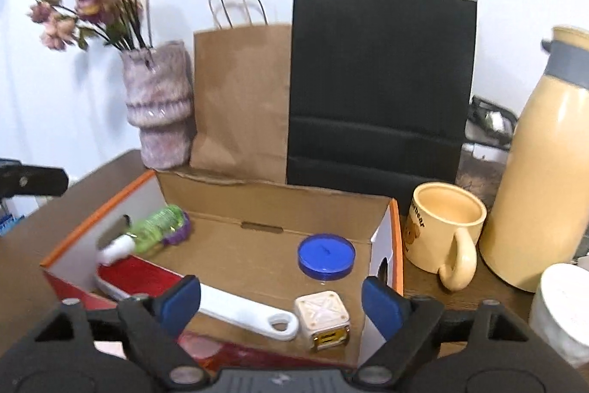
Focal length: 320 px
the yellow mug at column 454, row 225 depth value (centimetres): 30.6
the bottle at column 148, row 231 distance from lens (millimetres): 349
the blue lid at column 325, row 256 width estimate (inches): 2.5
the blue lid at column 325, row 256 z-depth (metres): 0.358
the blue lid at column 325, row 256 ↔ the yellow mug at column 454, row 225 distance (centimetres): 14.8
